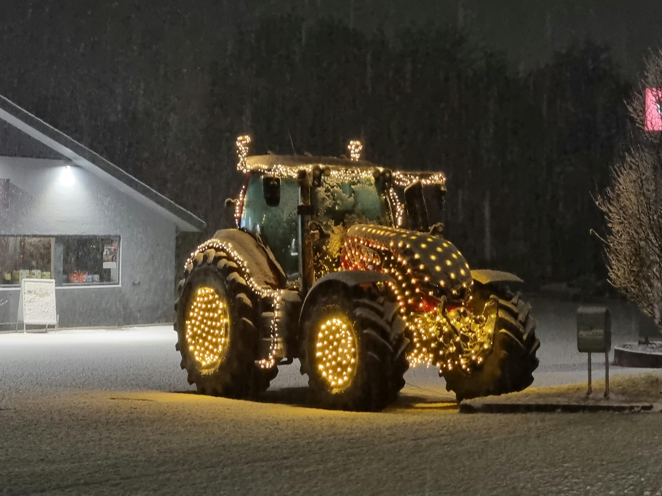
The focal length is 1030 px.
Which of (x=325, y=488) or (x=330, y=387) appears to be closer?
(x=325, y=488)

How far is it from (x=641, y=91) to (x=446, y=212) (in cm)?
3577

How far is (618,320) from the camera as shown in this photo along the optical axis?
3401 centimetres

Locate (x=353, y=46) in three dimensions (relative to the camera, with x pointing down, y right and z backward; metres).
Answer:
(-10.01, 1.11, -51.36)

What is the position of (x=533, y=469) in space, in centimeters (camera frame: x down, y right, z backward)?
(171, 156, -801)

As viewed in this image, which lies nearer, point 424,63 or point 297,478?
point 297,478

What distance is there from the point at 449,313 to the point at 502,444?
2873 mm

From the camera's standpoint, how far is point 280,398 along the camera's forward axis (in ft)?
44.4

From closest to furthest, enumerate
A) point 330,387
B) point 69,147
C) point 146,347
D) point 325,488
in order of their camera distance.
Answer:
point 325,488 < point 330,387 < point 146,347 < point 69,147

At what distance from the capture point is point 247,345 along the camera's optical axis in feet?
43.0

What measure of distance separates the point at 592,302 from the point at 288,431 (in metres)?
38.2

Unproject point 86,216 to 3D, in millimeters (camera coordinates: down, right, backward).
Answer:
(-871, -6660, -28007)

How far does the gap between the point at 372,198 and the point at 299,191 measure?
3.19ft

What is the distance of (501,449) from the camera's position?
29.0ft

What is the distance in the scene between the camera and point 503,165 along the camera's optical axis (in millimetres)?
52370

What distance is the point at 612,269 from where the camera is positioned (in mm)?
18843

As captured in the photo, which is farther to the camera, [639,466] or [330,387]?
[330,387]

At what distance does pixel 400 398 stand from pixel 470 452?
4.70m

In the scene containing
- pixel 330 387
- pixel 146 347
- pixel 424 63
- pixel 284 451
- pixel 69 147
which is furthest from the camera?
pixel 424 63

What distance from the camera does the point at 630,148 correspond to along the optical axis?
58.9ft

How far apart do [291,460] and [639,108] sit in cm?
923

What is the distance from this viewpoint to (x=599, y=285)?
52276 mm

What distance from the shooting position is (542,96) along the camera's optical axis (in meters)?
55.8
